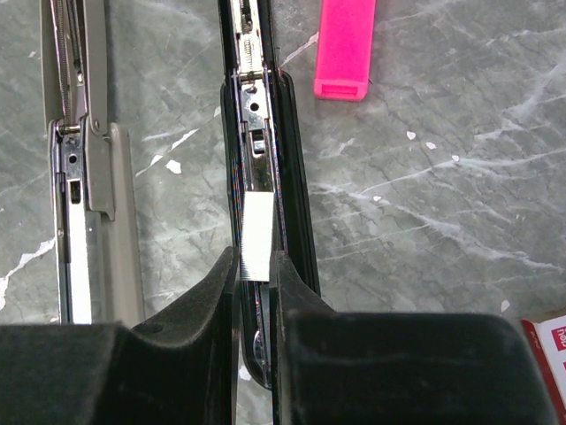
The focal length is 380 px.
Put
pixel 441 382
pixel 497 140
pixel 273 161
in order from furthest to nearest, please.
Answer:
pixel 497 140 > pixel 273 161 > pixel 441 382

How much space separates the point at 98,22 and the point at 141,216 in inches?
4.00

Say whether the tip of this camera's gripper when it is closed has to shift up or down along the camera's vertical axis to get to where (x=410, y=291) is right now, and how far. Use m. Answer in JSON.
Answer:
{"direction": "down", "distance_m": 0.021}

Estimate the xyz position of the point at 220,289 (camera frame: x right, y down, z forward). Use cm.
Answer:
(-1.6, 2.0, 10.1)

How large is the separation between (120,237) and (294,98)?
113 millimetres

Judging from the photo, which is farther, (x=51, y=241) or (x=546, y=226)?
(x=51, y=241)

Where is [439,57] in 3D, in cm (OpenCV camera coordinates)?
(7.7, -7.7, 19.1)

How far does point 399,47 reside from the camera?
19.2 cm

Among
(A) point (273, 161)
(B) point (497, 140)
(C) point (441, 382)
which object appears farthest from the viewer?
(B) point (497, 140)

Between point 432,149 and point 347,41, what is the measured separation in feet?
0.217

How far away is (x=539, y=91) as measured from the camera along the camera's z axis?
0.611 ft

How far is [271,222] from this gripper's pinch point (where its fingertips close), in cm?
1.5

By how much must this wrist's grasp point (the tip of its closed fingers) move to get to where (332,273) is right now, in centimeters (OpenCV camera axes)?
(3.3, 1.2, 4.3)

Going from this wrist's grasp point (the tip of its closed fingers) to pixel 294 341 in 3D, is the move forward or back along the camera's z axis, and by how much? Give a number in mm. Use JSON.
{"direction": "back", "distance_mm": 108}

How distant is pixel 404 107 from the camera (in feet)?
0.628

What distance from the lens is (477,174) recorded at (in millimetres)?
188

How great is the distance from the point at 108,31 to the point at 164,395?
212mm

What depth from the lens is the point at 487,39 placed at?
0.619ft

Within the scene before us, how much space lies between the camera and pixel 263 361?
0.546ft

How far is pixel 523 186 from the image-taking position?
18.6cm

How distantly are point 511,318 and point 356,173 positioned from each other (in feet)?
0.332

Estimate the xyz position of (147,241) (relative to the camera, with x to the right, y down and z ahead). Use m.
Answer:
(-0.072, 0.015, 0.201)

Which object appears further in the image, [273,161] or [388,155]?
[388,155]

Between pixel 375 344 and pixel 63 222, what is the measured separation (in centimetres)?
18.3

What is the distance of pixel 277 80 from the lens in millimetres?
172

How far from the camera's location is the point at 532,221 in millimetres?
185
